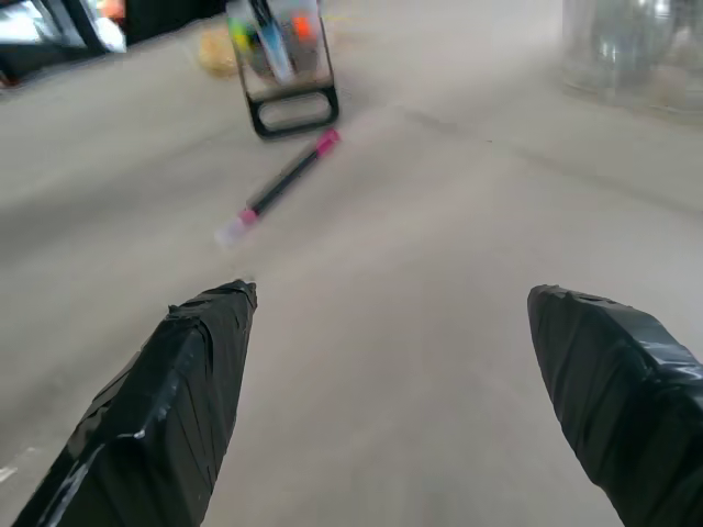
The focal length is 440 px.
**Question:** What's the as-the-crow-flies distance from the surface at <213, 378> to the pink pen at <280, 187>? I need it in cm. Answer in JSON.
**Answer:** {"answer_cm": 24.8}

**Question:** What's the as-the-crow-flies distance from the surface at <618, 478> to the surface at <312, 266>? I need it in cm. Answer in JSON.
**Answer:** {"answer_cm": 19.7}

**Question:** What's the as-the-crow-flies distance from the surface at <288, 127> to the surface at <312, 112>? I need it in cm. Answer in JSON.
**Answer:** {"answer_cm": 3.1}

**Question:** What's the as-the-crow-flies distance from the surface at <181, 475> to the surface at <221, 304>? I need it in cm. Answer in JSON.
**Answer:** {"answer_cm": 3.1}

